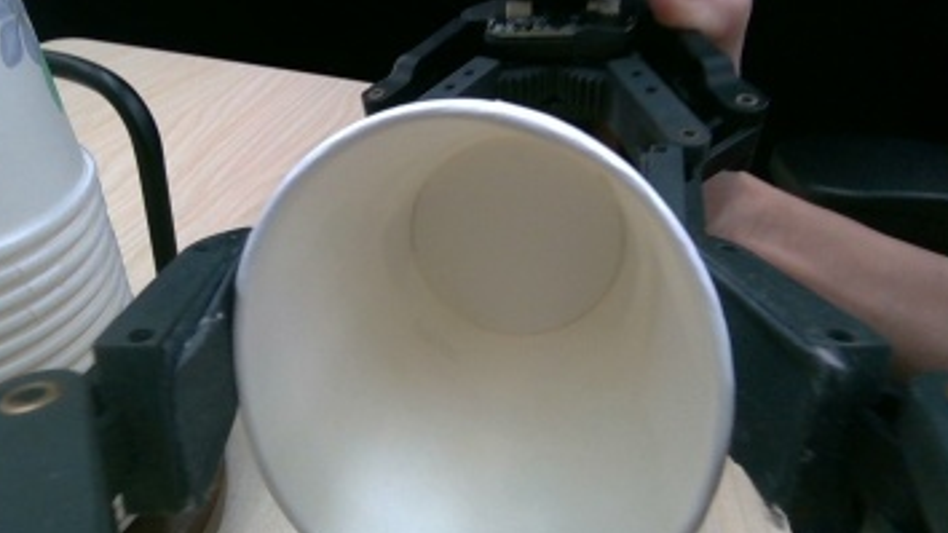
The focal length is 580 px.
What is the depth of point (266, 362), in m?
0.082
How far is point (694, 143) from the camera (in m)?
0.145
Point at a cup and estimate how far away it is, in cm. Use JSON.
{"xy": [483, 344], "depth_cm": 12.1}
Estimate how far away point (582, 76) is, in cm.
18.7
